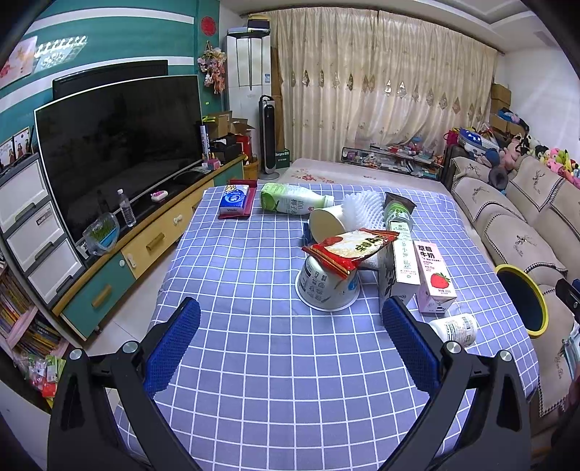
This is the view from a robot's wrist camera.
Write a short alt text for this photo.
Robot gripper over a cluttered living-room table
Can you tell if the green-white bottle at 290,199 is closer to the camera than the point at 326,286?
no
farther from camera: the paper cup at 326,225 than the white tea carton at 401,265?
yes
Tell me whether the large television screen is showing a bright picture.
No, the television screen is dark.
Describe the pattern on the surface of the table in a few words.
white grid lines on blue-purple
